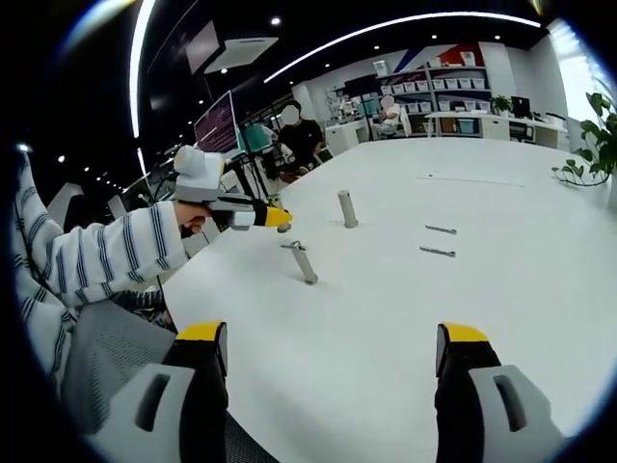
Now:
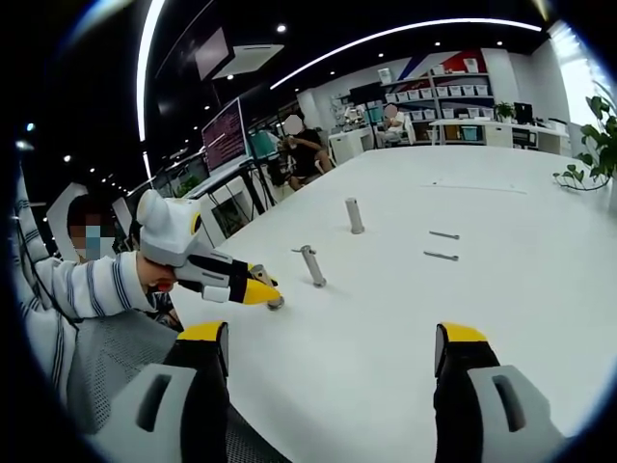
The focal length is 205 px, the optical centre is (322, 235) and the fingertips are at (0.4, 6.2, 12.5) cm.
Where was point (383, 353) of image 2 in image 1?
[377, 354]
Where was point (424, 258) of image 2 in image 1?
[420, 253]
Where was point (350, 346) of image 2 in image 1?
[343, 347]
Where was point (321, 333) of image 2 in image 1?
[314, 332]
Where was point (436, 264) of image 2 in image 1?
[432, 260]
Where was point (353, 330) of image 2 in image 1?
[346, 329]
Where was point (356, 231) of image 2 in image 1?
[349, 225]
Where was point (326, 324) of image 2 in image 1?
[318, 323]
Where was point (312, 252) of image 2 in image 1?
[302, 248]
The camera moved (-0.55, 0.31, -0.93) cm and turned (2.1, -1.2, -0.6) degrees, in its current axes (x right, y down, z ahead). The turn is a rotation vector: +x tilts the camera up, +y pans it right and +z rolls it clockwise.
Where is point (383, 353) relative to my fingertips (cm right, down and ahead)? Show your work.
Match in image 1: (377, 354)
Lens distortion: too large to triangulate
Depth ~ 16.7 cm
Right of the camera ~ 5.9 cm
Down from the camera ~ 11.3 cm
Offset = (right, down, depth) - fingertips = (5.9, 11.3, 16.7) - (0.4, 6.2, 12.5) = (5.5, 5.1, 4.2) cm
Between the fingers? no
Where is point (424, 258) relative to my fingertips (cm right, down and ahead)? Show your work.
Match in image 1: (420, 253)
Lens distortion: small
Without the rotation = (420, 253) rotated by (-2.1, 1.2, 0.6) degrees = (426, 262)
Parallax in y = 262 - 258 = 4 px, too small to triangulate
Depth ~ 25.8 cm
Right of the camera ~ 14.2 cm
Down from the camera ~ 3.1 cm
Offset = (right, down, depth) - fingertips = (14.2, 3.1, 25.8) - (0.4, 6.2, 12.5) = (13.8, -3.1, 13.3) cm
Between the fingers? no
